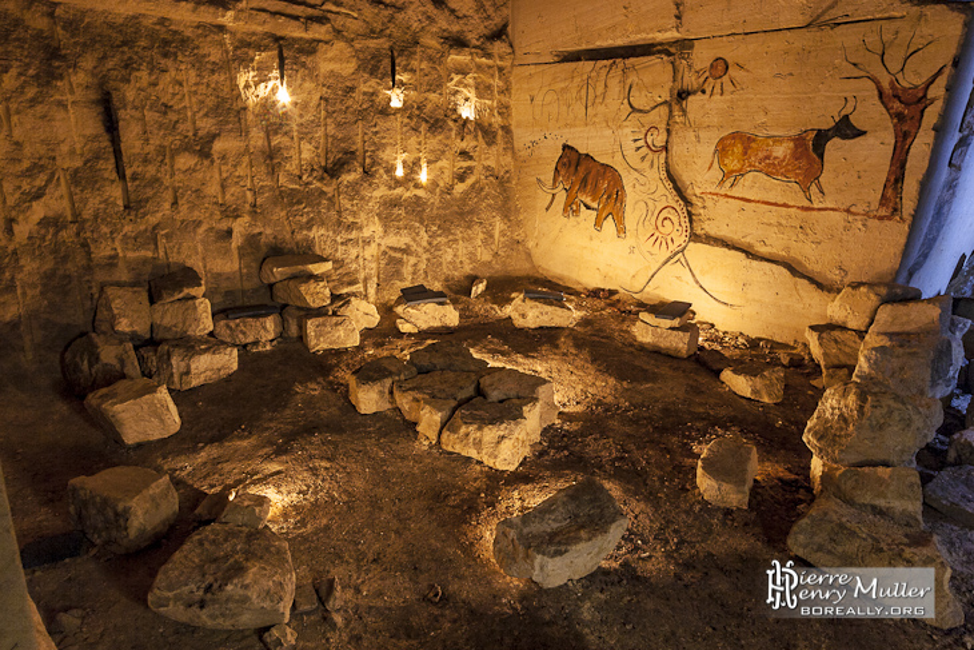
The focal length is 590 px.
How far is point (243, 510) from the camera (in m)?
3.11
